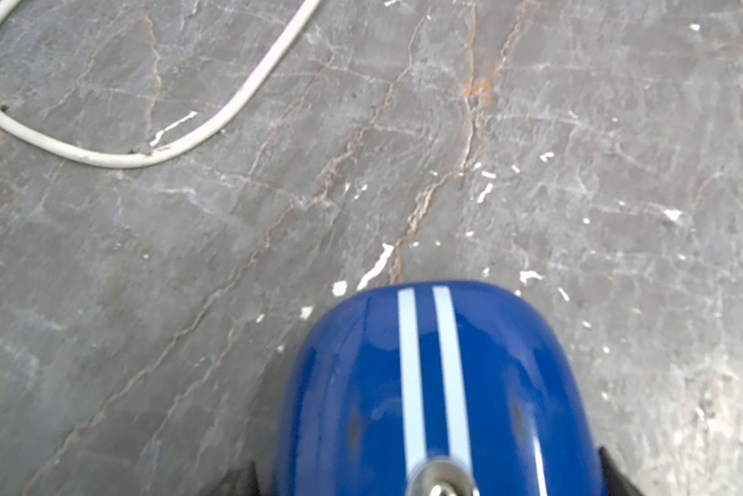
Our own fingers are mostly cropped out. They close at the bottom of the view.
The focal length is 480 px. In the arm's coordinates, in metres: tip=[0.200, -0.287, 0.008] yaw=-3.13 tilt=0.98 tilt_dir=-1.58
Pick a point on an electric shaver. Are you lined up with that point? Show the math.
Electric shaver: pixel (436, 417)
Where the gripper would land if it went straight down: (421, 490)
Offset right in the picture ≈ 0.002 m
Offset up in the picture ≈ 0.008 m
Picture right, in the arm's axes = (cos(yaw), sin(yaw)) = (cos(-3.13), sin(-3.13)) = (-1.000, -0.012)
Picture up, in the arm's axes = (-sin(yaw), cos(yaw)) = (0.012, -1.000)
Move = offset right · picture right + offset up · picture up = 0.002 · (-1.000, -0.012) + 0.008 · (0.012, -1.000) = (-0.002, -0.008) m
Goal = tip + move = (0.200, -0.287) + (-0.002, -0.008) = (0.198, -0.295) m
Length of the move = √((-0.002)² + (-0.008)²) = 0.008 m
Lined up (within 0.02 m)? 0.008 < 0.02, so yes
